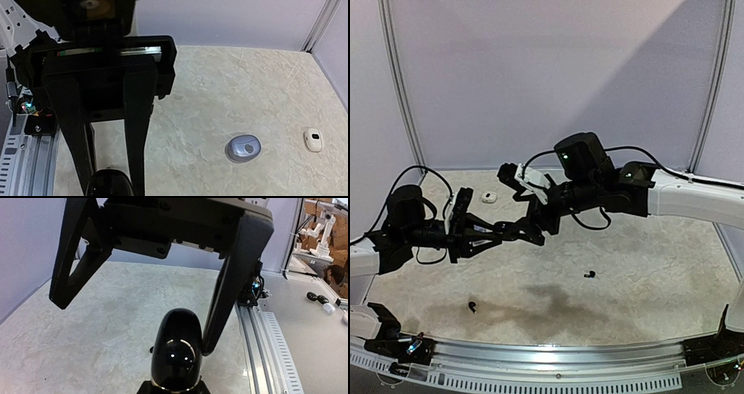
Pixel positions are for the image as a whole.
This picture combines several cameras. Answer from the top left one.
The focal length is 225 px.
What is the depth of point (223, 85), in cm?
50.5
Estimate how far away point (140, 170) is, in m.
0.120
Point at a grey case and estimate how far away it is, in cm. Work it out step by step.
Pixel: (243, 148)
Endpoints: (225, 152), (260, 145)
Size in the image = sqrt((260 - 225)^2 + (152 - 145)^2) = 36 px
Physical size ≈ 6.6 cm
Distance = focal length * physical size / size in the image = 225 * 6.6 / 36 = 41.2 cm
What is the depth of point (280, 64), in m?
0.582
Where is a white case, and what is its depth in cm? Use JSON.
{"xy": [312, 140], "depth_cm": 41.2}
